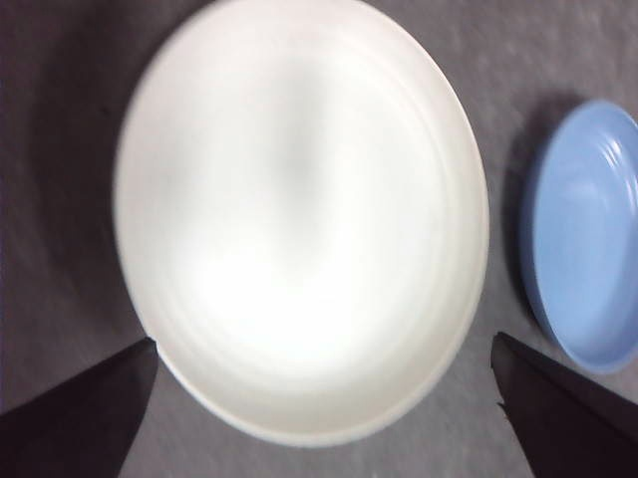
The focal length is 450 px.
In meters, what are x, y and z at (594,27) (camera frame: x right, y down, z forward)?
(0.230, -0.182, 0.388)

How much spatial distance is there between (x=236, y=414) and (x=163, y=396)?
3.2cm

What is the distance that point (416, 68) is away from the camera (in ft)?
0.822

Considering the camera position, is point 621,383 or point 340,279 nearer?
point 340,279

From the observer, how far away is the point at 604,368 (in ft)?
1.118

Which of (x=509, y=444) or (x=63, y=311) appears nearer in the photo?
(x=63, y=311)

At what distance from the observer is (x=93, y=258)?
0.181 meters

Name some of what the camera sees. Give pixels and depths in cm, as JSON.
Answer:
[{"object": "white plate", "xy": [299, 218], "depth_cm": 23.1}]

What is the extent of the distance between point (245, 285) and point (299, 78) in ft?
0.358

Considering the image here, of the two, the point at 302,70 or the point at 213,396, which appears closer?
the point at 213,396

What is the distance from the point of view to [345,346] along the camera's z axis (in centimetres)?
24.5

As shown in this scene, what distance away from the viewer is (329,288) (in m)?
0.240

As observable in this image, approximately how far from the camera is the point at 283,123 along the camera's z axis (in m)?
0.227

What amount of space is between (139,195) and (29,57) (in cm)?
6.4

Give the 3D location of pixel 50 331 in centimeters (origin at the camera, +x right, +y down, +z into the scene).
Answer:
(-10.5, 3.5, 17.3)

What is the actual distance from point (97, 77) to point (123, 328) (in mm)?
102

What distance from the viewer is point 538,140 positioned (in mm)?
342

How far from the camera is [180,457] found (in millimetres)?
199
